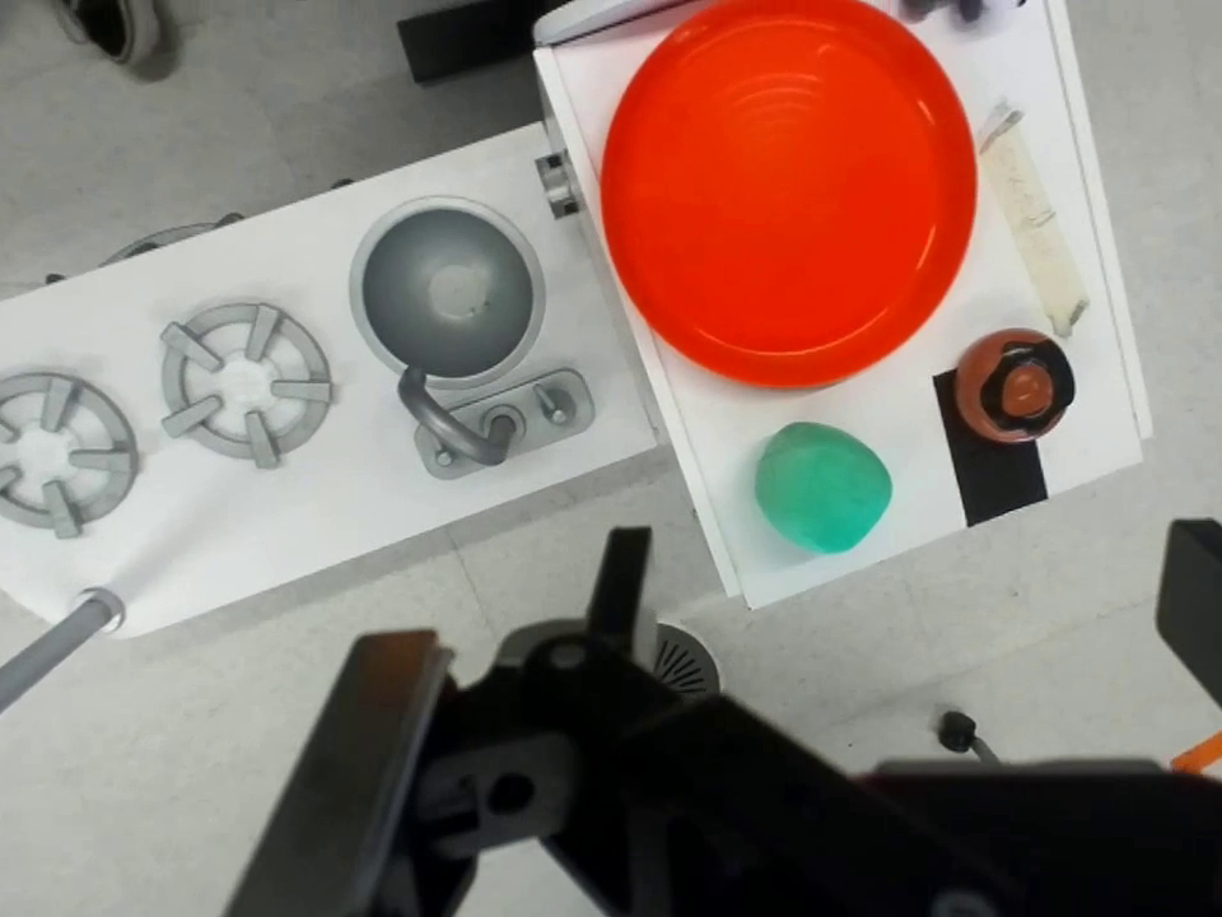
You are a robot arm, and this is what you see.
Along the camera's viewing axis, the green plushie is 44.2cm out.
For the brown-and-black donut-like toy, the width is 6.0cm.
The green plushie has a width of 6.3cm.
